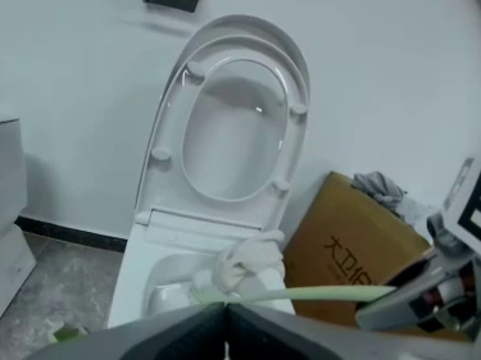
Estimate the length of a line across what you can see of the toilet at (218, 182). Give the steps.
Real size ≈ 36.9 cm
Opposite edges: (143, 162), (286, 200)
Apparent size = √((286 - 143)² + (200 - 162)²) = 148 px
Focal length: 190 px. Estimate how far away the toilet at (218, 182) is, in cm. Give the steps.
Depth = focal length × real size / apparent size = 190 × 36.9 / 148 = 47.4 cm
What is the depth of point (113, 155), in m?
0.645
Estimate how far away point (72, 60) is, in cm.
45.8
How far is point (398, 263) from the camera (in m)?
0.435
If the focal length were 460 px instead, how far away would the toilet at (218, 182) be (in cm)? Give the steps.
Depth = focal length × real size / apparent size = 460 × 36.9 / 148 = 114.7 cm
